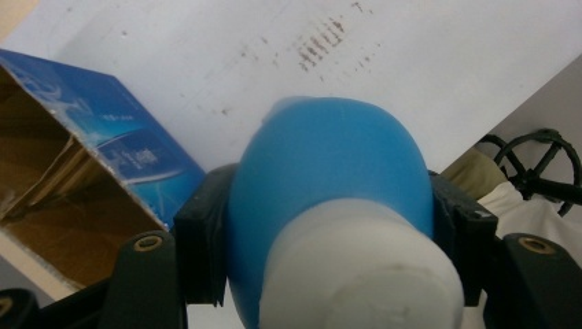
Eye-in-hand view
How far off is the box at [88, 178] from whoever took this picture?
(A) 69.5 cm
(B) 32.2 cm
(B) 32.2 cm
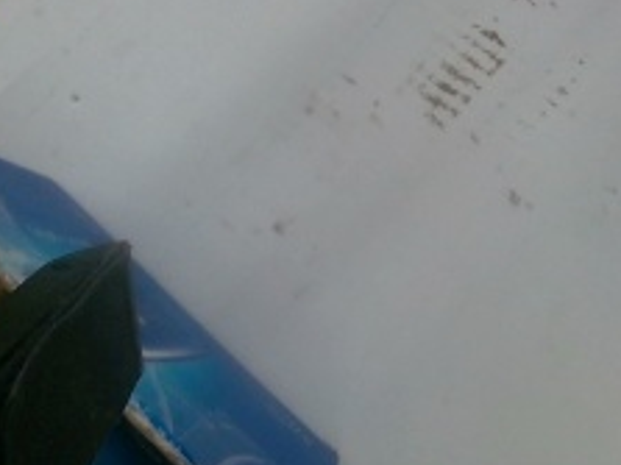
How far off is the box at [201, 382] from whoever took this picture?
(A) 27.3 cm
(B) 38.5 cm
(A) 27.3 cm
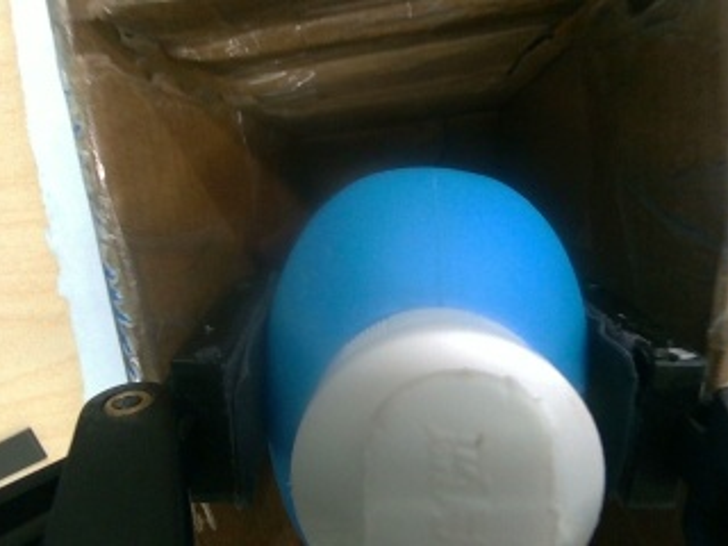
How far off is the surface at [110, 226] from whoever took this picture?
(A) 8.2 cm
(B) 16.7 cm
(A) 8.2 cm
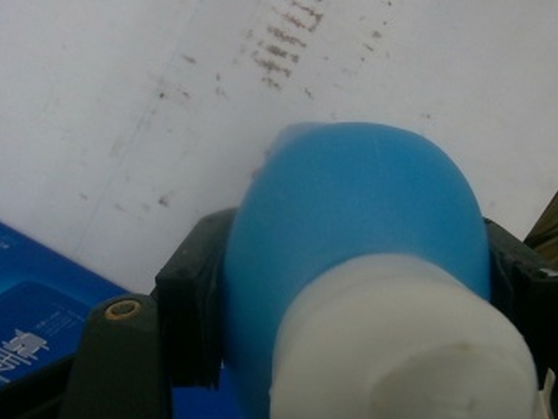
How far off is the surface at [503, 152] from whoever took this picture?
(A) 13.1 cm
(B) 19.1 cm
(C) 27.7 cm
(C) 27.7 cm
